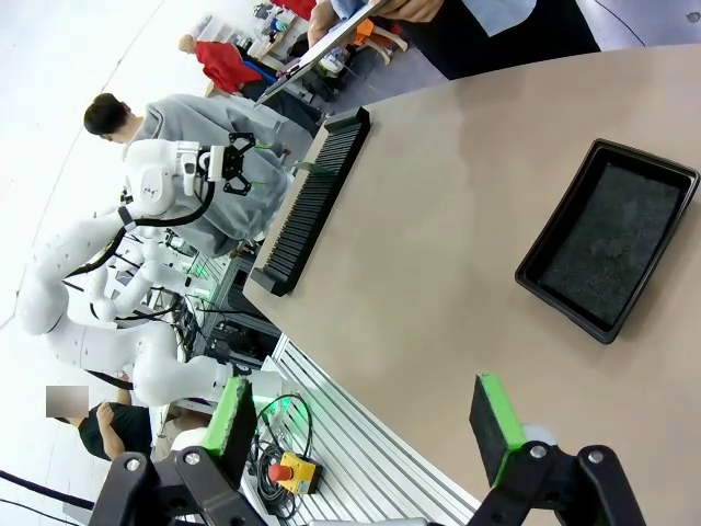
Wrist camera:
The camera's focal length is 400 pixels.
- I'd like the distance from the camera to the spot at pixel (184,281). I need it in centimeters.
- Its depth is about 197.8 centimeters.
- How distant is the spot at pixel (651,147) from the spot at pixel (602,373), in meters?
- Just about 0.249 meters.
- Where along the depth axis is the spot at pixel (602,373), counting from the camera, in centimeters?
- It's 30.2 centimeters away.
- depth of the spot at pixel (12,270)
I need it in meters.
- I'd say 3.565 meters.
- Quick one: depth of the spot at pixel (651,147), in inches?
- Estimated at 12.9 inches.
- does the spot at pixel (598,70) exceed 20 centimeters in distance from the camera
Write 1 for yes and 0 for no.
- 1
